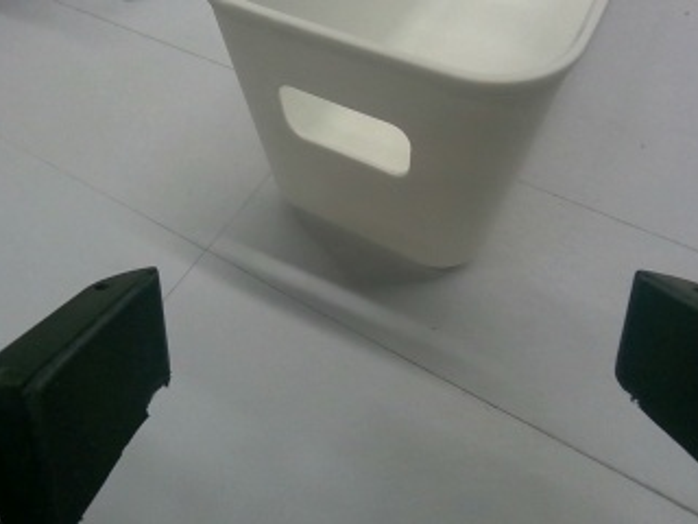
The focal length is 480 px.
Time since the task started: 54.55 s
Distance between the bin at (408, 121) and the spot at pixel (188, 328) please 113 mm
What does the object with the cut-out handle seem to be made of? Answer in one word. Plastic
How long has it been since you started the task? It has been 54.55 s since I started the task.
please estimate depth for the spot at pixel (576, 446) 150 mm
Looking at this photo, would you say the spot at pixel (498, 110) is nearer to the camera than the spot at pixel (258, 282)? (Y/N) Y
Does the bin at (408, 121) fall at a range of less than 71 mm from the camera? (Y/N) N
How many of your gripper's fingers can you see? I can see two of my gripper's fingers.
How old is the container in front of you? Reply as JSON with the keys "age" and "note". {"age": null, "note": "The photo can't show how old the container is."}
